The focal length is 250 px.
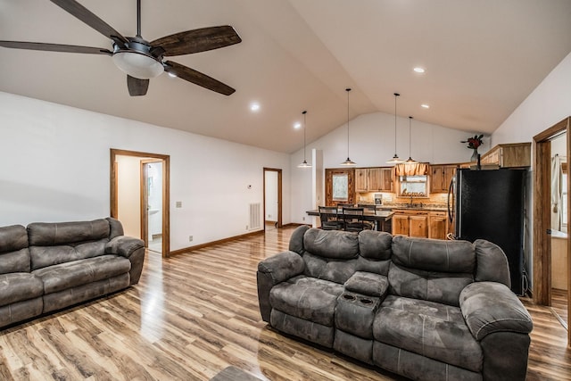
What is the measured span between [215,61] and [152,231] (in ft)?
17.0

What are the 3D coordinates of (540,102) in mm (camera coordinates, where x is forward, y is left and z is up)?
(3062, -3097, 1074)

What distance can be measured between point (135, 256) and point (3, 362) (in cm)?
163

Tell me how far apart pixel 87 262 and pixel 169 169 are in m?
2.48

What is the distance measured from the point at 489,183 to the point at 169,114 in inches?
215

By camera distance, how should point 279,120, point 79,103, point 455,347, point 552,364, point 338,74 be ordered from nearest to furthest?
point 455,347 → point 552,364 → point 79,103 → point 338,74 → point 279,120

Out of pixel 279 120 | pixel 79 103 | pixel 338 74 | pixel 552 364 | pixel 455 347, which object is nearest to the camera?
pixel 455 347

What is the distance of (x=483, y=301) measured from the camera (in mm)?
1842

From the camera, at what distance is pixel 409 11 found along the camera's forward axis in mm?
2260

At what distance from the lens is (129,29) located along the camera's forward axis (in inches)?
113

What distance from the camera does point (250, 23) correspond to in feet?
11.0

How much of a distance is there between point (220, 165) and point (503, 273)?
19.2 ft

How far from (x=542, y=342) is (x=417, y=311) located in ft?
4.98

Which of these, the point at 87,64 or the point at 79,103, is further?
the point at 79,103

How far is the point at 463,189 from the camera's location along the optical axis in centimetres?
374

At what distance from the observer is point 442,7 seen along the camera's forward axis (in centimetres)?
208

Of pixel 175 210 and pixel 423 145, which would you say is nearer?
pixel 175 210

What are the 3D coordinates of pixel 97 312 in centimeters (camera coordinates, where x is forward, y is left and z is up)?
(305, 227, -148)

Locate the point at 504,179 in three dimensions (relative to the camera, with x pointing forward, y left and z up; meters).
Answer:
(3.51, -3.05, 0.15)

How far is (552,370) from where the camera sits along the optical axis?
6.77 ft

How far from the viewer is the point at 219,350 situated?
2348 mm

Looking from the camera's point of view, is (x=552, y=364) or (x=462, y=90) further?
(x=462, y=90)

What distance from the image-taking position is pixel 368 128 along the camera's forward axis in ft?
26.0
